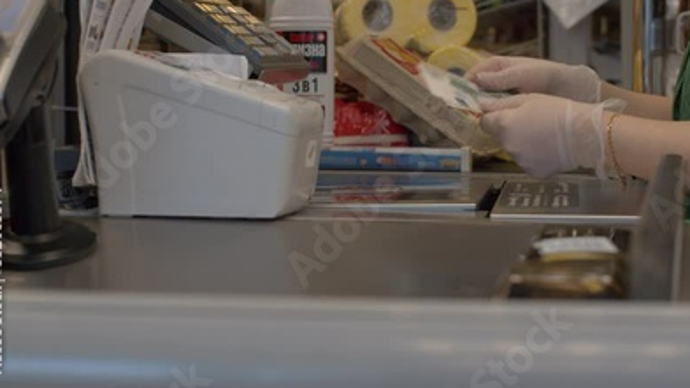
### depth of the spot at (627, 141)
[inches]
~61.6 in

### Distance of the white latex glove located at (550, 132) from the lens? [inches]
~62.6 in

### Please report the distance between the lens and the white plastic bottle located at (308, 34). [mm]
~1902 mm

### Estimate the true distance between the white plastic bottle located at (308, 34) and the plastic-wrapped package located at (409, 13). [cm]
~46.9 cm

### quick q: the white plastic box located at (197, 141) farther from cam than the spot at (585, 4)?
no

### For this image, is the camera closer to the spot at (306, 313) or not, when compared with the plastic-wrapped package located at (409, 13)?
yes

